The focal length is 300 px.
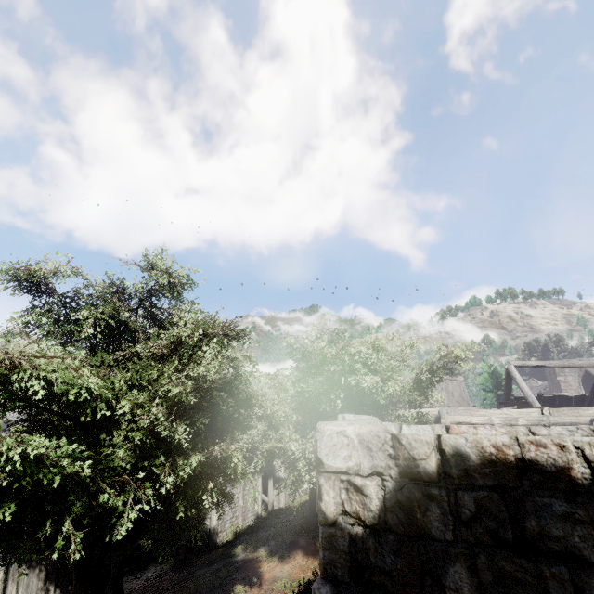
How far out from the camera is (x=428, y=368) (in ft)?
37.6

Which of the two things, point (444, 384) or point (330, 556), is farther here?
point (444, 384)

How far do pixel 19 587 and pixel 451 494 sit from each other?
15.9 metres

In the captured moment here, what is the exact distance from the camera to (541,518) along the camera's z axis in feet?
7.32

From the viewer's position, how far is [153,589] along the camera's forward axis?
13.2 m

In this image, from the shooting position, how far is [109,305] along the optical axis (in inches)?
232

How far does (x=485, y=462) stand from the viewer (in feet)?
8.12

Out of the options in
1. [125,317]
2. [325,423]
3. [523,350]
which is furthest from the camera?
[523,350]

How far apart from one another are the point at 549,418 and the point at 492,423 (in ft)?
8.45

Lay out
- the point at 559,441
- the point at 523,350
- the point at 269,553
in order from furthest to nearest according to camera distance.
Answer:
the point at 523,350 → the point at 269,553 → the point at 559,441

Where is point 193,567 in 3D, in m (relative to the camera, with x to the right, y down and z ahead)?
(-5.25, 13.74, 15.08)

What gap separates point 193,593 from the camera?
11.8 metres

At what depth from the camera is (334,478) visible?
9.46 feet

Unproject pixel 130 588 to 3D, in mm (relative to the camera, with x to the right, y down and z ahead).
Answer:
(-7761, 13598, 13836)

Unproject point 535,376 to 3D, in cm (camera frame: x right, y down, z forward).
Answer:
(5613, 1864, 6975)

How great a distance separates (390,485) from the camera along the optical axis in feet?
8.80

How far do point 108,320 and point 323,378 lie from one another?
25.7 feet

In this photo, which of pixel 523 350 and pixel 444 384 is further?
pixel 523 350

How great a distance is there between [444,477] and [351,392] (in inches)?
348

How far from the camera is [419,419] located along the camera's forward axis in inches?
557

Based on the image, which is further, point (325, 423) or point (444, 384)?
point (444, 384)

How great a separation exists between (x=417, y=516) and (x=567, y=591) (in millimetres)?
987

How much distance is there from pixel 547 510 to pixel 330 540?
1756 mm
